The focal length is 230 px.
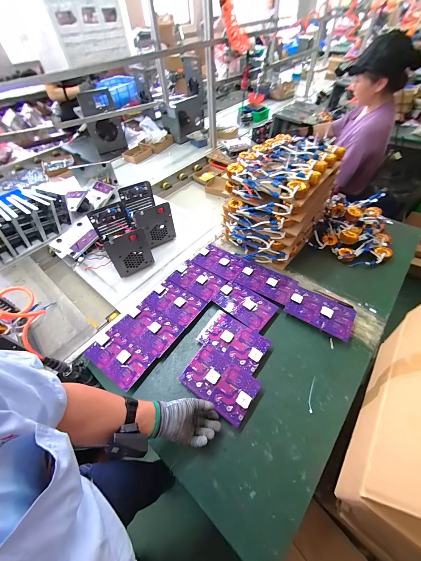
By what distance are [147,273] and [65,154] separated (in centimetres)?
146.6

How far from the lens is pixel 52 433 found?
0.873ft

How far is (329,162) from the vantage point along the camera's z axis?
2.518 ft

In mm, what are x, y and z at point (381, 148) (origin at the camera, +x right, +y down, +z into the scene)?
(816, -632, 1077)

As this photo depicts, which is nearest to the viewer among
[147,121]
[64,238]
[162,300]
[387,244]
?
[162,300]

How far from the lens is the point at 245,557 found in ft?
1.430

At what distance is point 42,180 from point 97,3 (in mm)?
1124

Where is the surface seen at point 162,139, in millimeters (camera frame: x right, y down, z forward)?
(-347, -1023, 1636)

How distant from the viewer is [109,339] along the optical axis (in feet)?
2.372

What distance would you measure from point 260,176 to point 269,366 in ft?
2.012

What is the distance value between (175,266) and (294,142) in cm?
65.4

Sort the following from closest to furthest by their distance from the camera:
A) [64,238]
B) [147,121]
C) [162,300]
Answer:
1. [162,300]
2. [64,238]
3. [147,121]

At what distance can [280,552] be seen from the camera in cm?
44.4

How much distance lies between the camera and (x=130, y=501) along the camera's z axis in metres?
0.636

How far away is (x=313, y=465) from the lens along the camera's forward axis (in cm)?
53.0

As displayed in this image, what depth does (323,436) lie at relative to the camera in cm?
56.1

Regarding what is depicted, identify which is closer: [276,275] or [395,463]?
[395,463]

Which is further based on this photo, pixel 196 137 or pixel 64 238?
pixel 196 137

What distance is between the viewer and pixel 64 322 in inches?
31.39

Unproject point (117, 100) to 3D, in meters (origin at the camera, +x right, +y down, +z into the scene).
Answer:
(-0.866, -1.669, 2.092)

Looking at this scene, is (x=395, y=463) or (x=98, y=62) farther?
(x=98, y=62)

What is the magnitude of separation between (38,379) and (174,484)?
1.027m

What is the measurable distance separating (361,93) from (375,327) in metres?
1.099
